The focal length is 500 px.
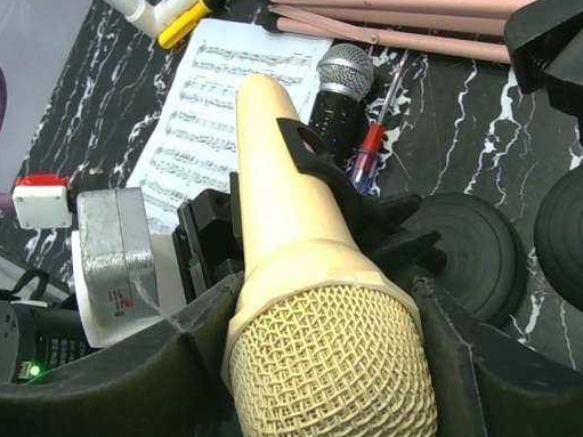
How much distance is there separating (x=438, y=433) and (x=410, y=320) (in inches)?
0.97

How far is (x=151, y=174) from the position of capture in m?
0.602

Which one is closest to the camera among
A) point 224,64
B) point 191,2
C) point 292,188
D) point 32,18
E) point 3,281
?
point 292,188

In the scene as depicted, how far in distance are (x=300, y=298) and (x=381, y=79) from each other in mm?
377

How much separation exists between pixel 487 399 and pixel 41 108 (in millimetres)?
883

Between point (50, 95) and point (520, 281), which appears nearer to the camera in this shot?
point (520, 281)

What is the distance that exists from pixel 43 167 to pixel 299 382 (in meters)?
0.762

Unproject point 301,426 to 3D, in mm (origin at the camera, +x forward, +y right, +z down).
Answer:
(92, 2, 39)

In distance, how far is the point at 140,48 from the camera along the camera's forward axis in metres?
0.704

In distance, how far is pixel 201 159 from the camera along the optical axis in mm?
559

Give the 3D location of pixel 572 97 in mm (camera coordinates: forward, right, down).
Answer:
(131, 79, -34)

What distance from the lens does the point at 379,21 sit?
17.47 inches

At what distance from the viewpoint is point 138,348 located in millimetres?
93

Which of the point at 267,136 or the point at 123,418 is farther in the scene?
the point at 267,136

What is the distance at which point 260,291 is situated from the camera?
0.116m

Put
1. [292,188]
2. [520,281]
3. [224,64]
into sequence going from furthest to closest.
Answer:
[224,64]
[520,281]
[292,188]

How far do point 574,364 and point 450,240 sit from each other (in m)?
0.117

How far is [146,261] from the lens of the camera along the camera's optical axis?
189 mm

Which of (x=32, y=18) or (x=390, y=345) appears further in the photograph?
(x=32, y=18)

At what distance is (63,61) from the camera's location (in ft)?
2.726

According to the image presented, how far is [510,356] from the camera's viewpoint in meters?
0.080

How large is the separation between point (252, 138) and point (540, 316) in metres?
0.229

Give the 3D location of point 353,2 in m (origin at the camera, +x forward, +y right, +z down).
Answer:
(0.445, 0.057, -0.195)
